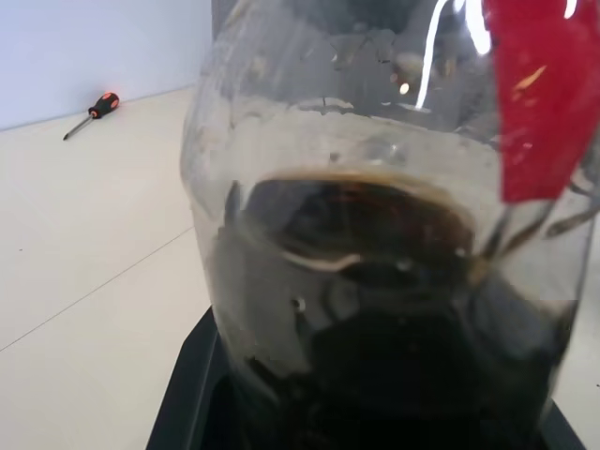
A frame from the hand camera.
> Compare the depth of point (104, 118) and point (27, 351). Which is farther? Format: JSON
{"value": "point (104, 118)"}
> Depth to point (108, 292), please. Use centimetres. Format: JSON
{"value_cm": 28.5}
> Need to know the nearer one: point (210, 401) or point (154, 266). Format: JSON
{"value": "point (210, 401)"}
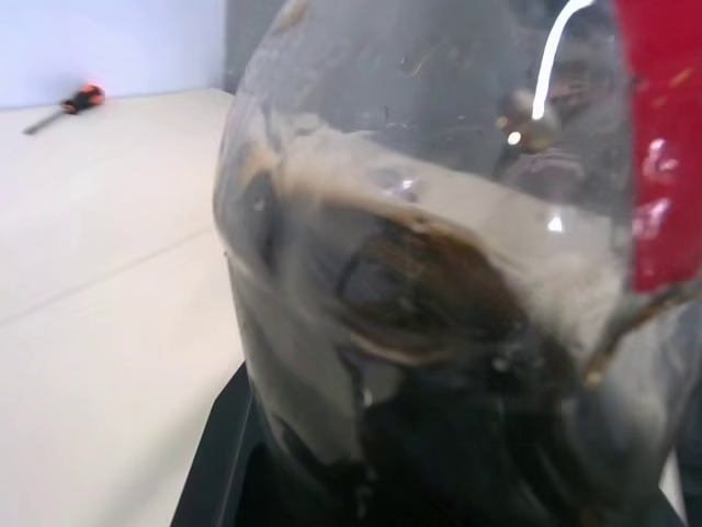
> Compare the depth of the screwdriver located at (67, 105) and point (238, 482). Which is farther? Format: JSON
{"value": "screwdriver located at (67, 105)"}
> Depth to point (236, 472), please. Use centimetres. Format: JSON
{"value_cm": 6.1}
> Need to know the nearer one: point (47, 312) or point (217, 434). Format: JSON
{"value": "point (217, 434)"}
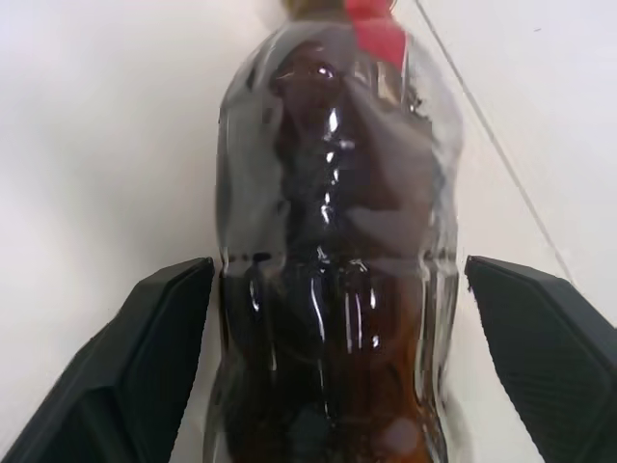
> Depth to point (591, 353), please. Use centimetres. Format: JSON
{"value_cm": 6.1}
> Need to know the nearer one: point (99, 352) or point (227, 314). Format: JSON
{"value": "point (99, 352)"}
